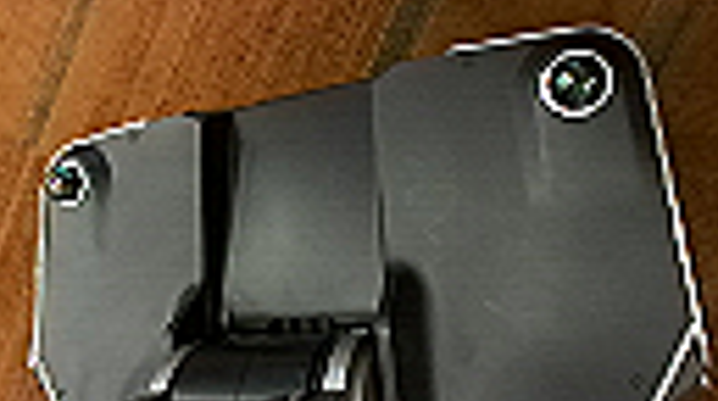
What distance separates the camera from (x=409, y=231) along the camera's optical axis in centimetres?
42.5

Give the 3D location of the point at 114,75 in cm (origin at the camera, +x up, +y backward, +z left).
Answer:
(22.1, -90.5, 43.1)

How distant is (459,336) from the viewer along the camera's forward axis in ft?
1.307

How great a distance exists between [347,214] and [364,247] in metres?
0.038

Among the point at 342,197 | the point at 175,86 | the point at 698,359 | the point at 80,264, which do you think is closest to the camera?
the point at 698,359

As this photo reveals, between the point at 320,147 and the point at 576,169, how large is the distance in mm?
247

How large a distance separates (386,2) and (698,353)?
597 millimetres

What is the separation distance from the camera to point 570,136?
1.294ft

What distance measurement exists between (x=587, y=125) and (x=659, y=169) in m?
0.062

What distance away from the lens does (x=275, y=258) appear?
500 mm

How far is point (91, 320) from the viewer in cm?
54.2

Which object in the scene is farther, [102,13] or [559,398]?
[102,13]

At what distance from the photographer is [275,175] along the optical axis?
522mm

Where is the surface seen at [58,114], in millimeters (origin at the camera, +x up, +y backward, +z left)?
(159, -947, 552)

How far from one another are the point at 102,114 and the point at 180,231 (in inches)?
20.15

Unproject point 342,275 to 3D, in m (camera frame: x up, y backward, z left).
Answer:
(-0.071, -0.472, 0.015)

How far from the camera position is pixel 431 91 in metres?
0.441

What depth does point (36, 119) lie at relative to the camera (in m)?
0.966

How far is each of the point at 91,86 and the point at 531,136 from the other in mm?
821

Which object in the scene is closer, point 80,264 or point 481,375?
point 481,375

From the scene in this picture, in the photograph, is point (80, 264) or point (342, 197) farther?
point (80, 264)

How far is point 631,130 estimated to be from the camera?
379 mm

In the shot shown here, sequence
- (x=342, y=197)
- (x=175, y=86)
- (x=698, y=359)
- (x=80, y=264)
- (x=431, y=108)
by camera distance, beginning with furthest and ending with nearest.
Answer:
(x=175, y=86) → (x=80, y=264) → (x=342, y=197) → (x=431, y=108) → (x=698, y=359)
